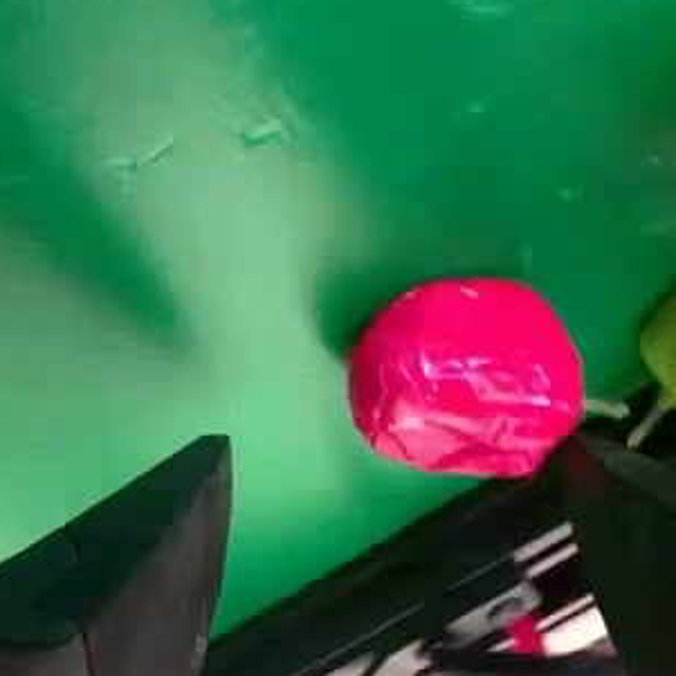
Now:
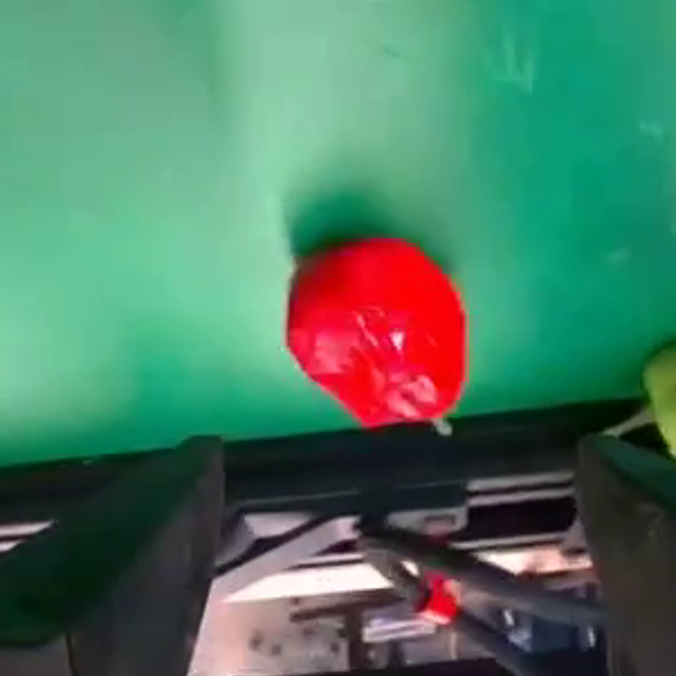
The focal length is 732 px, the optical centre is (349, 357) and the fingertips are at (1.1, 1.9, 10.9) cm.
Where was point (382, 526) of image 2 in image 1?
[448, 641]
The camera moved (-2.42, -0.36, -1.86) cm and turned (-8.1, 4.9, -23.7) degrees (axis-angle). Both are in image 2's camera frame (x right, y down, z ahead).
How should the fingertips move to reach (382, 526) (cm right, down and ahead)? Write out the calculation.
Same point in image 1: (448, 641)
Lens distortion: small
With the camera's turn undone = (448, 641) rotated by (8.1, -4.9, 23.7) degrees = (287, 532)
Disparity in x = 287 - 382 = -95 px
Pixels from centre = 287 - 349 = -62 px
Depth = (focal length · move right - pixels from centre · move ahead) / disparity = (732 · (-2.42) - (-62) · (-1.86)) / (-95) = (-1771.44 - 115.32) / (-95) = -1886.76 / (-95) = 19.9 cm
Right of the camera = (x - centre x) · depth / focal length = (382 - 349) · 19.9 / 732 = 0.9 cm
Down from the camera = (y - centre y) · depth / focal length = (526 - 357) · 19.9 / 732 = 4.6 cm
Offset = (right, down, depth) - fingertips = (0.9, 4.6, 19.9) - (1.1, 1.9, 10.9) = (-0.2, 2.7, 9.0) cm
Between the fingers? no
